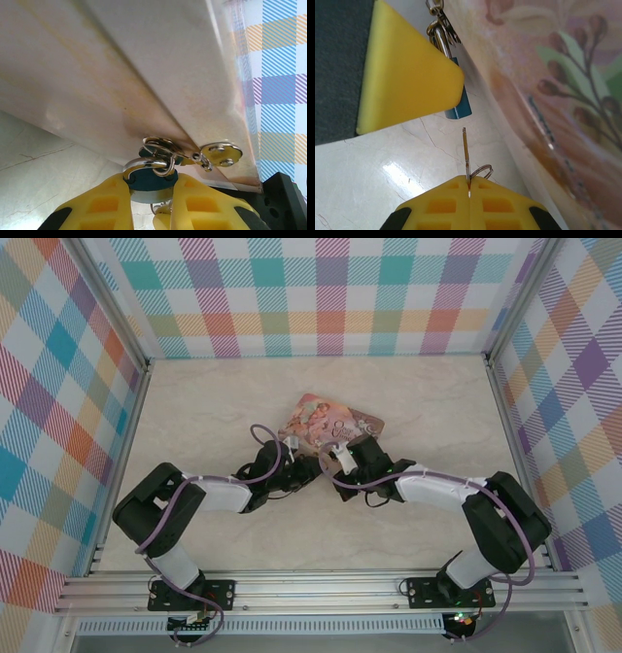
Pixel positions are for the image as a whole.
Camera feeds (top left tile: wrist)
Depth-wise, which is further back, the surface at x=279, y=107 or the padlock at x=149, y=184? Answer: the surface at x=279, y=107
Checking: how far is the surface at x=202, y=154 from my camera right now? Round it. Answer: It's about 8 centimetres away.
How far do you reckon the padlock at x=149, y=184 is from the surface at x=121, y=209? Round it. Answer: Close to 2 centimetres.
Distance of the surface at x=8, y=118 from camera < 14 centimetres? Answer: Yes
